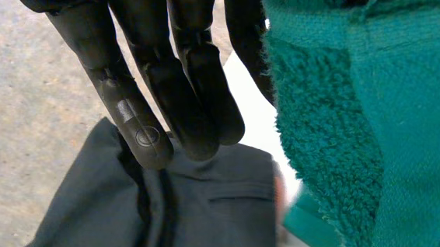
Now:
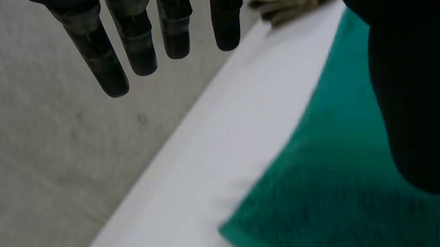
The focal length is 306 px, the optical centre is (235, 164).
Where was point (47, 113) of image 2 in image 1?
out of view
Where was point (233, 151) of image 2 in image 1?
out of view
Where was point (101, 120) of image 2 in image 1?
out of view
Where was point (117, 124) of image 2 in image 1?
out of view
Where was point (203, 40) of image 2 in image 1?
out of view
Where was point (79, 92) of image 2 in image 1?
out of view
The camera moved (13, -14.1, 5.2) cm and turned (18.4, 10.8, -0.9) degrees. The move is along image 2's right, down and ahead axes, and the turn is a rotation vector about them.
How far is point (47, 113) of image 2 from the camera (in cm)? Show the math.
Match in image 1: out of view, so can't triangulate
Estimated depth ≈ 56.2 cm
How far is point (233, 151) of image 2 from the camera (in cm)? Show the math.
Match in image 1: out of view, so can't triangulate
Estimated depth ≈ 35.3 cm
